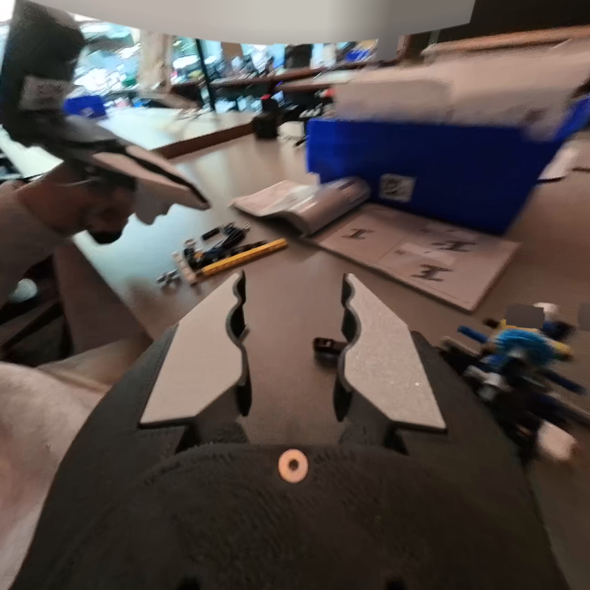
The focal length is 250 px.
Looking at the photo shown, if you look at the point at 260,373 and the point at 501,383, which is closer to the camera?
the point at 501,383

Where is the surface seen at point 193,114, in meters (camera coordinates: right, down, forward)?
(-0.469, -0.833, 1.140)

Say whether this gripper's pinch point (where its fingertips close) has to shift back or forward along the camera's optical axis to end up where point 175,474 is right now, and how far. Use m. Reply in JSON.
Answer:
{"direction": "back", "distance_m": 0.104}

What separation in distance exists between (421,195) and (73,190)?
0.387m

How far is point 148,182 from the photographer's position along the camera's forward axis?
24.0cm

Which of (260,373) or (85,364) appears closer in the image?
(260,373)

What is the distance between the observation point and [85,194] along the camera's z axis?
25.5 cm

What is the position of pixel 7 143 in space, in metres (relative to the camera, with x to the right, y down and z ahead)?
(-1.148, -0.604, 0.987)

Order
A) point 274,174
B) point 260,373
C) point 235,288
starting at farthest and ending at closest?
point 274,174 → point 260,373 → point 235,288

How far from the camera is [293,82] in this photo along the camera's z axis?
6.730ft

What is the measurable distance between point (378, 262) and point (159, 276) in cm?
24.4

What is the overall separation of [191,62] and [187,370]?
618.3 cm

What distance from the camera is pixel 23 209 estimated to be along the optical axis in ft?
0.836

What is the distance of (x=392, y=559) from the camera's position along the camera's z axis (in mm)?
39

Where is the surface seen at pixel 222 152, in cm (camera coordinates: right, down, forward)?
(-20.1, -39.3, 68.1)

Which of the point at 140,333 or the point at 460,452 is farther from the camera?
the point at 140,333

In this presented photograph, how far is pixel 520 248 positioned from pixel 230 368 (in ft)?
1.050

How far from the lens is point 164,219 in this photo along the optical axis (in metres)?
0.398

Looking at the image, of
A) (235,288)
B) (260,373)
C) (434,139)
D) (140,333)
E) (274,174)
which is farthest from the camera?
(274,174)

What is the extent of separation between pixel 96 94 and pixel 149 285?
6.465 feet

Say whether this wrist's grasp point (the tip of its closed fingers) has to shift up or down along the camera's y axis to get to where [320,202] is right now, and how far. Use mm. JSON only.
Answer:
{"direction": "up", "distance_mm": 101}

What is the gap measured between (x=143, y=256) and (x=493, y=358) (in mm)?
366

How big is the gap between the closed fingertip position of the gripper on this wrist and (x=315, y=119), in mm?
293

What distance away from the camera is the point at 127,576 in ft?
0.123

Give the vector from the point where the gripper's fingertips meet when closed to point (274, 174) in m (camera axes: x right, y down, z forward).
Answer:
(-0.041, -0.231, 0.352)

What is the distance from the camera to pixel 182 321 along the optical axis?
94 mm

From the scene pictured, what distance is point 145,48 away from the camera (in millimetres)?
1036
